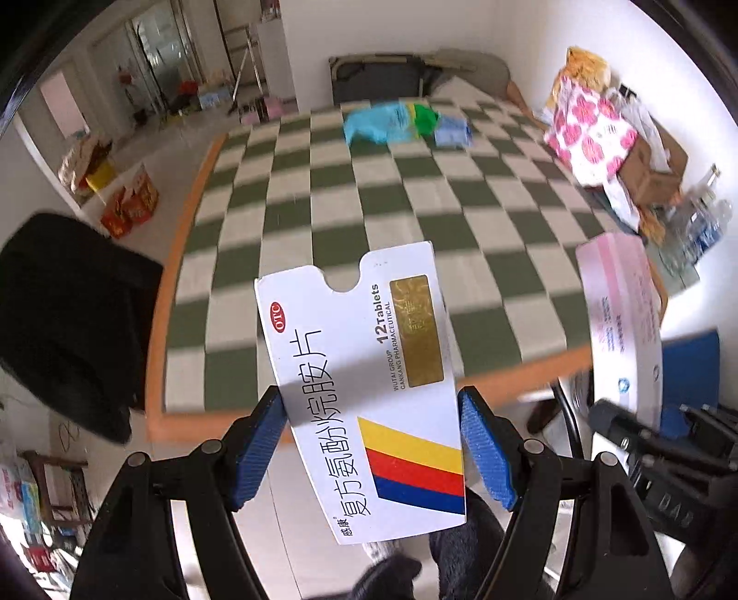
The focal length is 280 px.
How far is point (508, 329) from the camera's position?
32.2cm

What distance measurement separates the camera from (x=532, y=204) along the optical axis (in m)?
0.418

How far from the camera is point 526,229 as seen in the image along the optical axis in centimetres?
39.2

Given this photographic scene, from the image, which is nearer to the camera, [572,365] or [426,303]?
[426,303]

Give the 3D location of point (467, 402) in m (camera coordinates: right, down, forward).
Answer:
(0.039, 0.036, 0.107)

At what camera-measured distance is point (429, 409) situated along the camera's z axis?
11.1 cm

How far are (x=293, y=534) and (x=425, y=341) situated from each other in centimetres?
109.2

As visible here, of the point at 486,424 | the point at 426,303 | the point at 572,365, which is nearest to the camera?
the point at 486,424

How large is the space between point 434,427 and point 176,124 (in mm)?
4087

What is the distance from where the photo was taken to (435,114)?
1.571 ft

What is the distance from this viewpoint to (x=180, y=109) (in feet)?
7.690

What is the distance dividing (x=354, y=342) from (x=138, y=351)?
2.849 feet

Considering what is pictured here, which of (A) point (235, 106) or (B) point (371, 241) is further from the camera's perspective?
(A) point (235, 106)

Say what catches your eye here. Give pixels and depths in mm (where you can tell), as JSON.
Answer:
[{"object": "black chair", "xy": [69, 319]}, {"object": "cardboard box", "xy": [655, 171]}, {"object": "pink-flowered bag", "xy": [586, 129]}, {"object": "checked table", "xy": [369, 199], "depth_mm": 421}, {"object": "white tablet box", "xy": [365, 383], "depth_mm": 111}]

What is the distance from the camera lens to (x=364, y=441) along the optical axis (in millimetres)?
111

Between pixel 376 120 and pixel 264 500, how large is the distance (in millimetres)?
1223

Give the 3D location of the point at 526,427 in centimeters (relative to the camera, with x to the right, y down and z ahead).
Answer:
(61.3, 44.3, 93.1)

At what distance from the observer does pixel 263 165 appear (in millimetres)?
483
